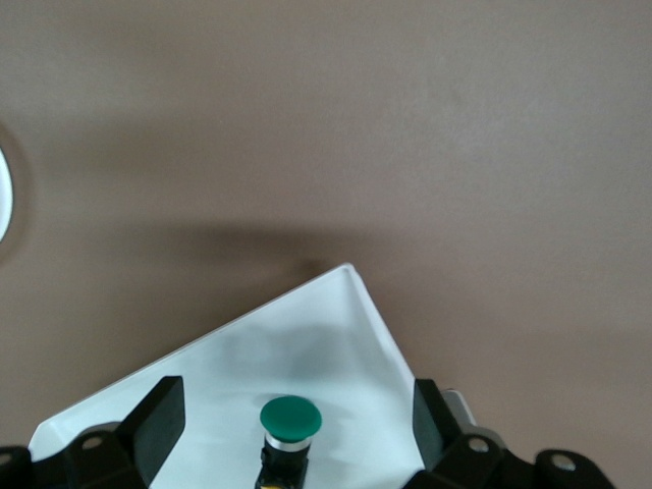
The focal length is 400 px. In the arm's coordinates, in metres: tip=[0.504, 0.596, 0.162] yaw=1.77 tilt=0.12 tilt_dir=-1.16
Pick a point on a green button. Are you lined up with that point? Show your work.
Green button: at (290, 418)
Spot straight below the gripper: (326, 322)
Error right in the picture ≈ -0.021 m
Error up in the picture ≈ -0.057 m
Picture right, in the arm's axes = (cos(yaw), sin(yaw)) = (cos(1.77), sin(1.77)) = (-0.198, 0.980)
Picture up, in the arm's axes = (-sin(yaw), cos(yaw)) = (-0.980, -0.198)
Move = error right × picture right + error up × picture up = -0.021 × (-0.198, 0.980) + (-0.057) × (-0.980, -0.198) = (0.060, -0.009) m
Goal = tip + move = (0.504, 0.596) + (0.060, -0.009) = (0.564, 0.587) m
Distance to move = √(0.060² + (-0.009)²) = 0.061 m
Lined up (within 0.02 m)? 0.061 ≥ 0.02, so no
